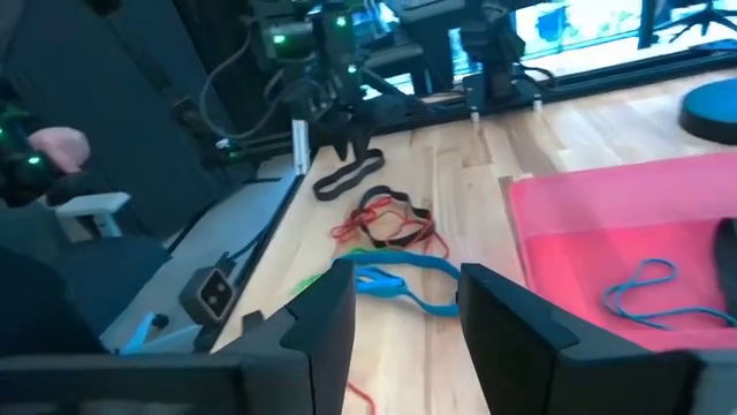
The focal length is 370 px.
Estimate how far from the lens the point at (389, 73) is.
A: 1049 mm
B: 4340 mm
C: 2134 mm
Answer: A
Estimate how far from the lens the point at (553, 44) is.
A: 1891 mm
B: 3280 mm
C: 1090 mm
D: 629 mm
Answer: B
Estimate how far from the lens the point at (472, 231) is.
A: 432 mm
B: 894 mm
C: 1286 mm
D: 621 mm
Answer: A
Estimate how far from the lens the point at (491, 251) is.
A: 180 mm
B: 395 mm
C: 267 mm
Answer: B
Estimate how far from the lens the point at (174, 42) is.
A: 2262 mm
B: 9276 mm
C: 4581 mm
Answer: A
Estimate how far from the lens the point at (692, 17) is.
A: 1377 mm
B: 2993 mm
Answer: B
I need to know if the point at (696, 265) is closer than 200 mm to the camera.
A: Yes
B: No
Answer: B
